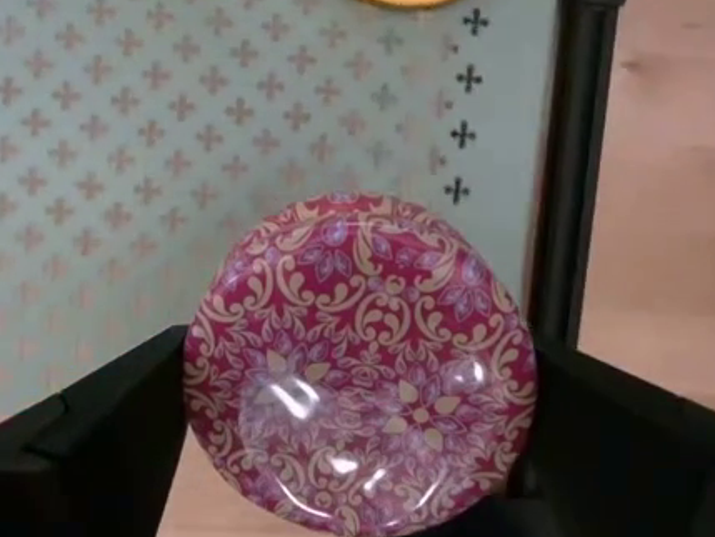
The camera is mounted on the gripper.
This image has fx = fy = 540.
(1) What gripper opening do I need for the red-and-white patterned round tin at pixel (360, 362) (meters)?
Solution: Approx. 0.059 m
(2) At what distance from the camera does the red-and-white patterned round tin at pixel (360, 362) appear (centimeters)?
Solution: Approx. 9.0 cm
